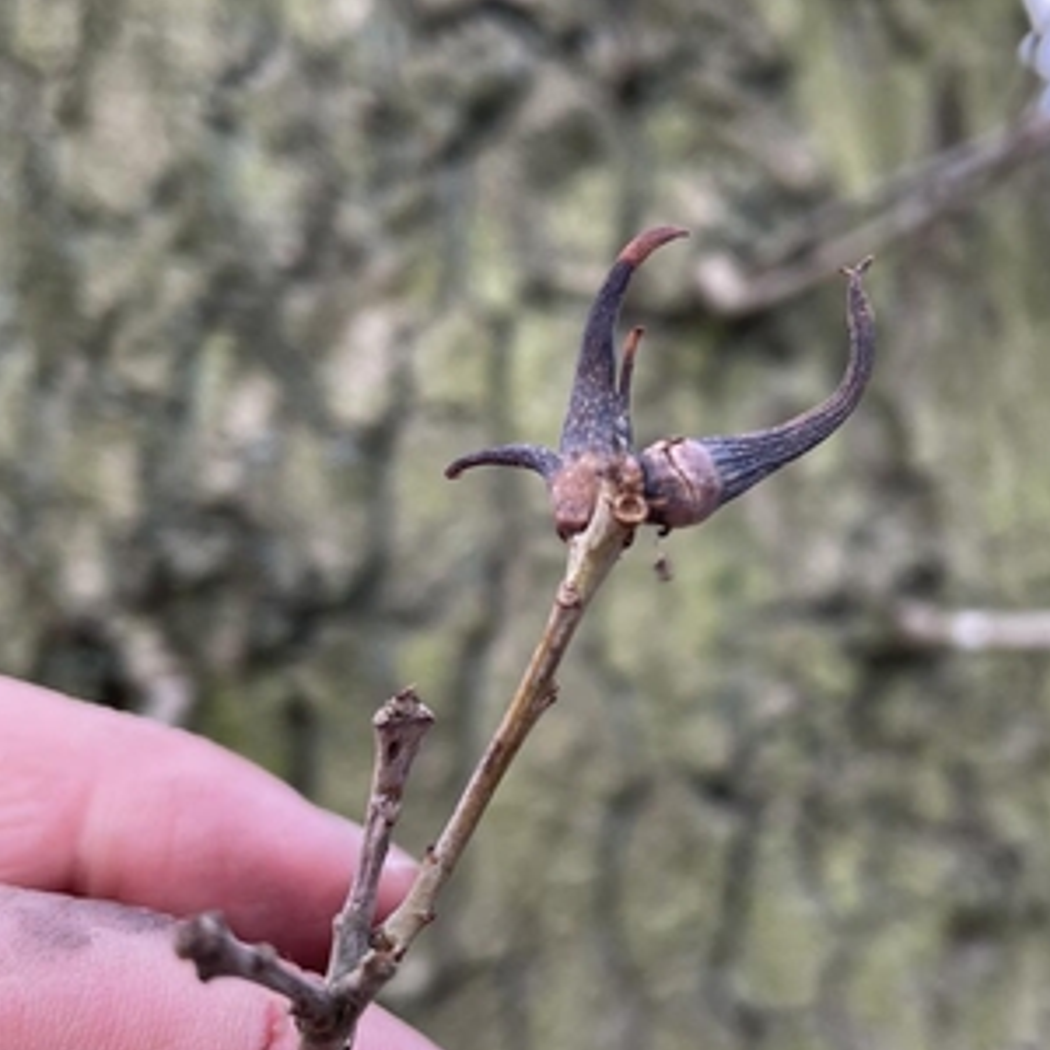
Give me the longest visible dimension of the brown horn-like growth at (673, 460). A rough figure will do. Spell it out.
Two centimetres
